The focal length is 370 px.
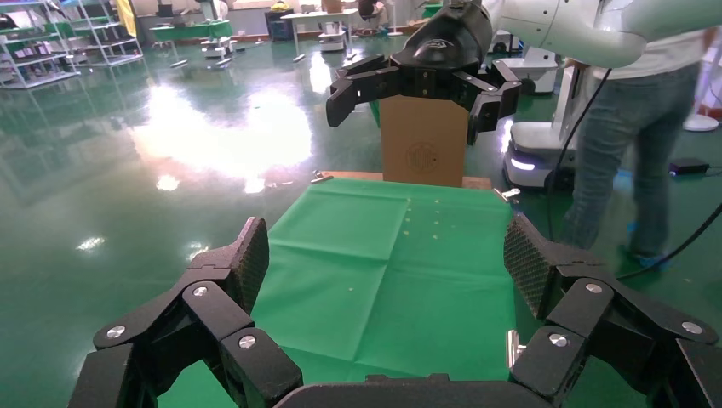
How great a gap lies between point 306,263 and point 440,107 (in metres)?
0.986

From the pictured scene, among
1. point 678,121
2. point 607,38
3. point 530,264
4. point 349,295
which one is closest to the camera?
point 530,264

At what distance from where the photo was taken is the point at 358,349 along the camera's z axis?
62.6cm

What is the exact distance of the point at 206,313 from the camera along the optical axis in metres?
0.097

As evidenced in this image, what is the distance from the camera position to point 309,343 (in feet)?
2.090

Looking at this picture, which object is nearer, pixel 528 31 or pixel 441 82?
pixel 441 82

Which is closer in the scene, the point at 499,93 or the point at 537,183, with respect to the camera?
the point at 499,93

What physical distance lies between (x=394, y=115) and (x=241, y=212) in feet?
3.788

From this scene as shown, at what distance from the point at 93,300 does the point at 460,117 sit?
1.816m

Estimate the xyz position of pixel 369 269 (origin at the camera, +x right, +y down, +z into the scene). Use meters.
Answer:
(0.015, 0.129, 0.781)

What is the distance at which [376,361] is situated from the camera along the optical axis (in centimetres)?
60.9

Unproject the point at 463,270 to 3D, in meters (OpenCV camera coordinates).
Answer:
(0.212, 0.130, 0.773)

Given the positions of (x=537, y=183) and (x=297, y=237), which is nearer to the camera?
(x=297, y=237)

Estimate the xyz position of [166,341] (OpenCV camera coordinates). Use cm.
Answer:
(-5.2, 3.5, 9.7)

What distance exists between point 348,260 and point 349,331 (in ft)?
0.596

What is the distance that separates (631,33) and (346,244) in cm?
61.9

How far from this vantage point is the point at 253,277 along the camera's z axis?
0.135 m

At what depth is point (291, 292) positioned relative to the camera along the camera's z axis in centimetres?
73.2

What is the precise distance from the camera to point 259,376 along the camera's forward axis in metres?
0.078

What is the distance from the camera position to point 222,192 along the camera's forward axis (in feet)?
7.829

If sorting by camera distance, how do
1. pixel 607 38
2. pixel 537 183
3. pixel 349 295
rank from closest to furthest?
pixel 607 38, pixel 349 295, pixel 537 183

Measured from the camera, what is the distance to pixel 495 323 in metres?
0.663

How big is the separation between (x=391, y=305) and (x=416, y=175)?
3.519ft
